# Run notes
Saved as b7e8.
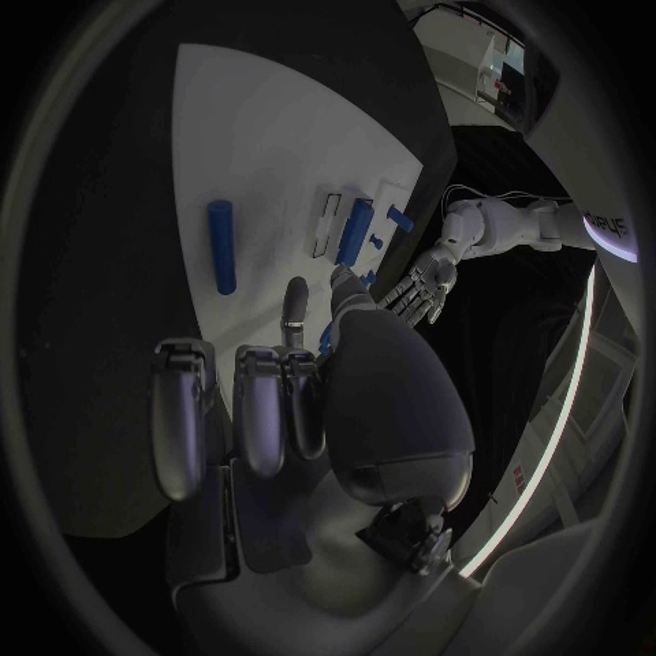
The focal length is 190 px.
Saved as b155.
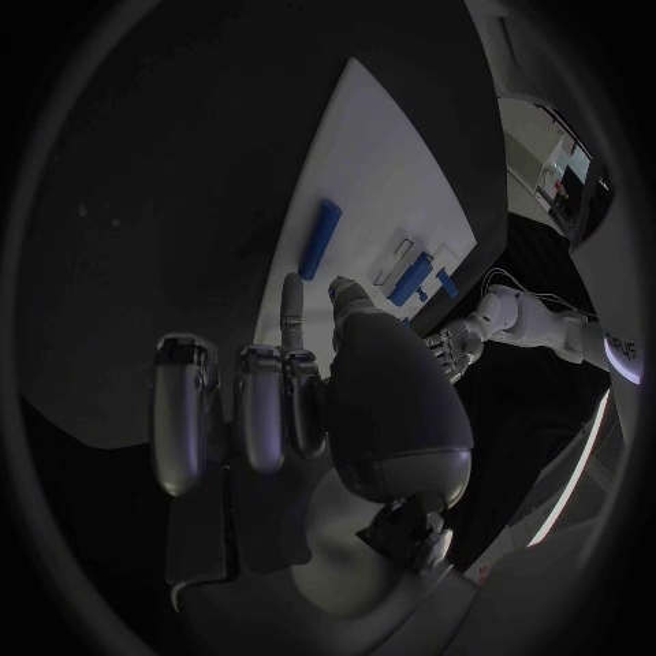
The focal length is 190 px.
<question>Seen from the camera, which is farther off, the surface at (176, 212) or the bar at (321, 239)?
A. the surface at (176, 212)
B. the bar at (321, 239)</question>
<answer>B.</answer>
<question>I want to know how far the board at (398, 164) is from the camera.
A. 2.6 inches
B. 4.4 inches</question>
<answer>B.</answer>
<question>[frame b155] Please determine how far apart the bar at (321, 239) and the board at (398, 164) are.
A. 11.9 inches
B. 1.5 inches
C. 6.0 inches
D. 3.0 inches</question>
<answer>D.</answer>
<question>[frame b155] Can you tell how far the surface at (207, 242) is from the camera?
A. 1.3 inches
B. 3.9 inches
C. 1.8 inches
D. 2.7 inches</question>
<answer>B.</answer>
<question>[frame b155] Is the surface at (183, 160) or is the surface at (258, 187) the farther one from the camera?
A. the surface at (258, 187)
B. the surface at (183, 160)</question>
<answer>A.</answer>
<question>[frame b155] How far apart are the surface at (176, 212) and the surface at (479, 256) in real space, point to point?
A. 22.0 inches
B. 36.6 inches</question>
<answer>A.</answer>
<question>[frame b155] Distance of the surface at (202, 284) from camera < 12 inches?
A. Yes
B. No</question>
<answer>A.</answer>
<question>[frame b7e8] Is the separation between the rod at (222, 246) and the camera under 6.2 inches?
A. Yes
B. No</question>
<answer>A.</answer>
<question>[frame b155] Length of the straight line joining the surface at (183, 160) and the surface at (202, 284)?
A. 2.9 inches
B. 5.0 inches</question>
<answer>A.</answer>
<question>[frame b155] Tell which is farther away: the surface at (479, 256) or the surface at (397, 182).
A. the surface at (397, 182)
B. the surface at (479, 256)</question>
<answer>B.</answer>
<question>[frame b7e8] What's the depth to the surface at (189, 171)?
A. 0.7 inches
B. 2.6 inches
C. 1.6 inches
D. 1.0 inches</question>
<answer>B.</answer>
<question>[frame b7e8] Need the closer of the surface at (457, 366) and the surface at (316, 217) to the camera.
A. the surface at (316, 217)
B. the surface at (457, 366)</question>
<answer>A.</answer>
